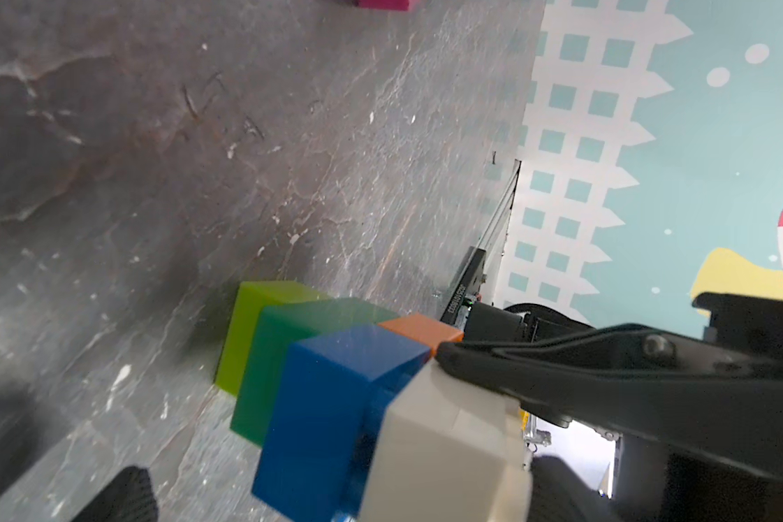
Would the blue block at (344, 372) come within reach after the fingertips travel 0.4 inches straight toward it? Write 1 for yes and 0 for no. 0
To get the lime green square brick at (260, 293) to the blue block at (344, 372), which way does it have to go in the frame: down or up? down
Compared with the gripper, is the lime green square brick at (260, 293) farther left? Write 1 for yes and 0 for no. 1
